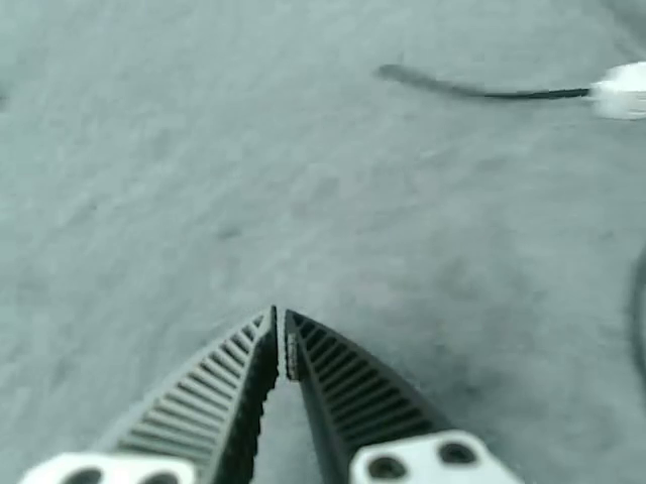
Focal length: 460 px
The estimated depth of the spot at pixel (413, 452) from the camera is 7.0 cm.
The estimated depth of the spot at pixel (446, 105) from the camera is 21.0 cm.
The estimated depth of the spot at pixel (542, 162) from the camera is 20.3 cm.
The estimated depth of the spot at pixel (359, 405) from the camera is 8.4 cm.
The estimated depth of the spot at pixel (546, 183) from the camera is 19.9 cm.
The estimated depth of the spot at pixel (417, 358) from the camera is 16.8 cm.
